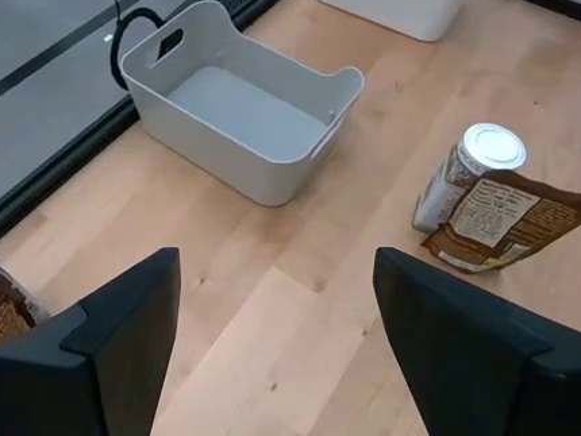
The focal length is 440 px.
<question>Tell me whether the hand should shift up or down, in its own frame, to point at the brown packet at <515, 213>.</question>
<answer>Down.</answer>
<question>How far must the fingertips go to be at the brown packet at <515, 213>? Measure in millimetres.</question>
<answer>Approx. 277 mm.</answer>
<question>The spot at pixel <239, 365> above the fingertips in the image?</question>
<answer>No.</answer>
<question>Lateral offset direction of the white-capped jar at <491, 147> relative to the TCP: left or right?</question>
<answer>Right.</answer>
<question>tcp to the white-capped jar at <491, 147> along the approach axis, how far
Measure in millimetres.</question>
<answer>Approx. 214 mm.</answer>
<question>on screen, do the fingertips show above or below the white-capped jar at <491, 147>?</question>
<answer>Below.</answer>
